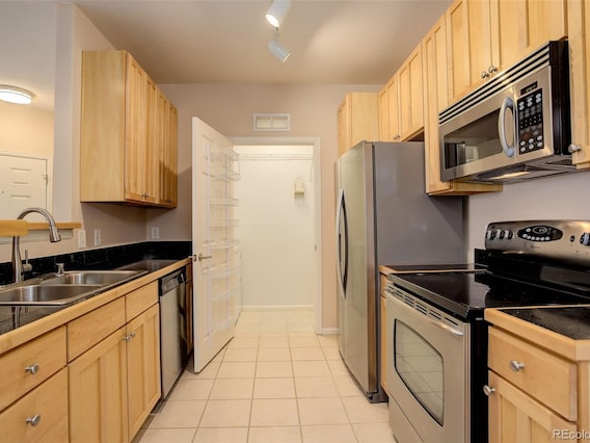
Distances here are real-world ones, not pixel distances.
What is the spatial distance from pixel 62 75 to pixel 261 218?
2.62 metres

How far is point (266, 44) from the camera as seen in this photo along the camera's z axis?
247 centimetres

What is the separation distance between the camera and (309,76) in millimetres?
3044

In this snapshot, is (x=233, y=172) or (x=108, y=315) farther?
(x=233, y=172)

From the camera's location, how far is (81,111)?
1.97m

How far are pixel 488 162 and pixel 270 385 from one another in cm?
198

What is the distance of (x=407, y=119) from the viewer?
2219 millimetres

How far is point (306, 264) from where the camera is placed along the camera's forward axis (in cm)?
416

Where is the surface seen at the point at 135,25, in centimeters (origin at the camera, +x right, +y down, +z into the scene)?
(-119, -145, 221)

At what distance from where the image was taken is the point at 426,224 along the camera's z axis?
78.9 inches

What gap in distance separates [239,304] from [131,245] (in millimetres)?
1658

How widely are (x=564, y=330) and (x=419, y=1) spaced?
2177 millimetres

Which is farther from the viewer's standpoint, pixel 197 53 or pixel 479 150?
pixel 197 53

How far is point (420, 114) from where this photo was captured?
2.03 meters

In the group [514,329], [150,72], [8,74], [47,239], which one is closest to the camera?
[514,329]

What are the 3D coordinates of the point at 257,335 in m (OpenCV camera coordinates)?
(-0.41, 1.21, 3.19)

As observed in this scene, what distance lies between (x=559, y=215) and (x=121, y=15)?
290 cm

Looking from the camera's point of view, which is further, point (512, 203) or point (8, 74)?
point (8, 74)

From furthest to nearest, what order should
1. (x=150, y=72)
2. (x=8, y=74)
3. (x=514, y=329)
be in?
1. (x=150, y=72)
2. (x=8, y=74)
3. (x=514, y=329)

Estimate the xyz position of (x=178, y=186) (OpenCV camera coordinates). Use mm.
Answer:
(-1231, -364, 3136)

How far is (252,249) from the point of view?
413cm

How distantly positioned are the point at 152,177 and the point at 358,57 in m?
2.08

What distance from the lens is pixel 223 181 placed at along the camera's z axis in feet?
9.40
